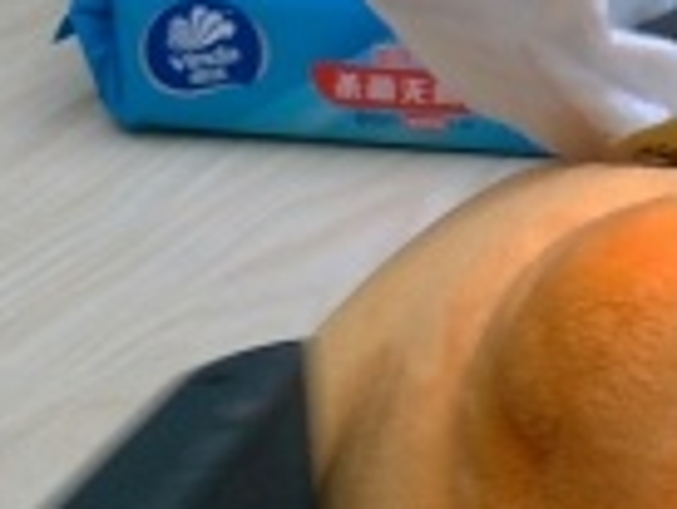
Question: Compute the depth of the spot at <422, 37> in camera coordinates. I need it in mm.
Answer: About 133 millimetres

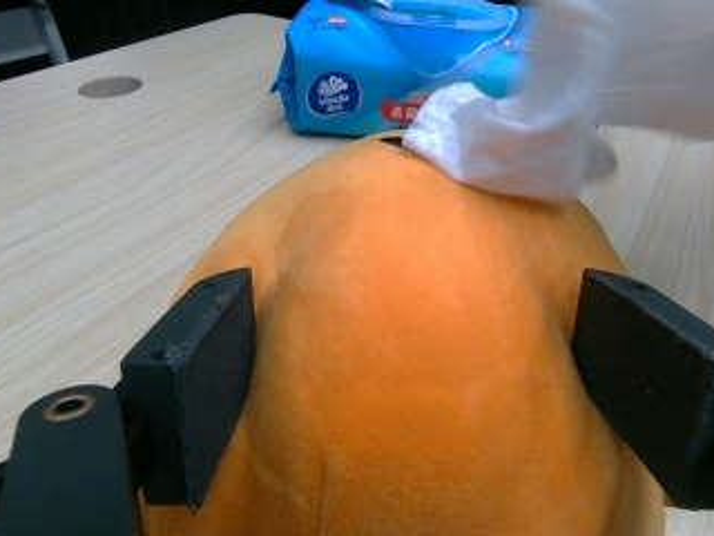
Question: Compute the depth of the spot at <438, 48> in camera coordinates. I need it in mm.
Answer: About 299 millimetres

